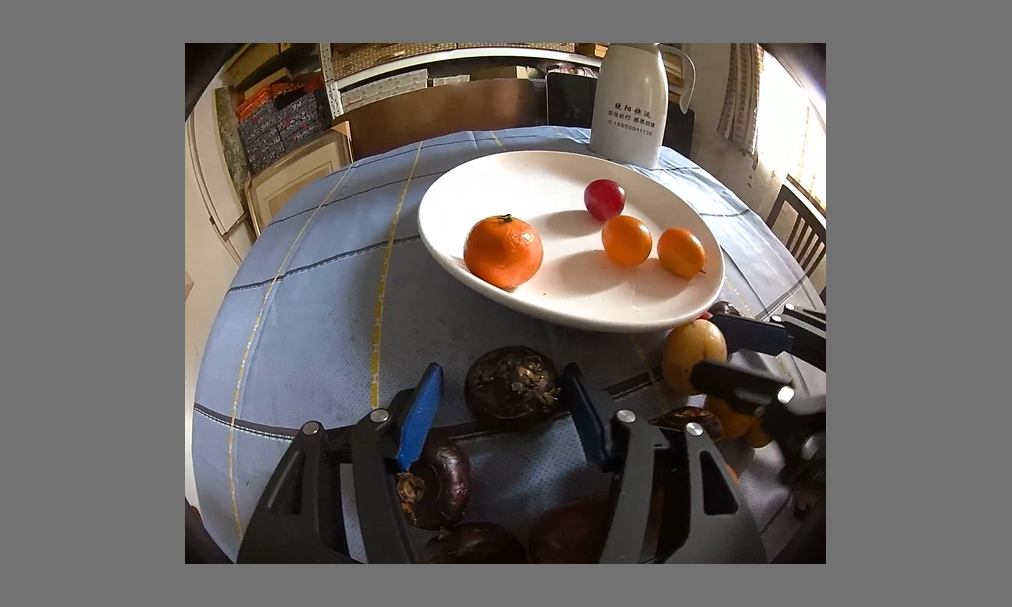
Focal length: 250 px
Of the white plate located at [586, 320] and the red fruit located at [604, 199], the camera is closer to the white plate.
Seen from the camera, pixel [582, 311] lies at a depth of 13.3 cm.
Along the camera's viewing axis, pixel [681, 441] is 5.7 cm out.
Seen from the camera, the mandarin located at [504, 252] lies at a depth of 12.2 cm.
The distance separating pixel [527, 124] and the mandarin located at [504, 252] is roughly 112.3 cm.
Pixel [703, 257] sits 13.5 cm from the camera.
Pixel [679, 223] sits 18.8 cm from the camera.
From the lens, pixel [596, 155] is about 35.0 cm away.
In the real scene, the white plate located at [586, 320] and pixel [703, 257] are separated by 12.6 cm, point to point.
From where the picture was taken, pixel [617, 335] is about 14.0 cm away.
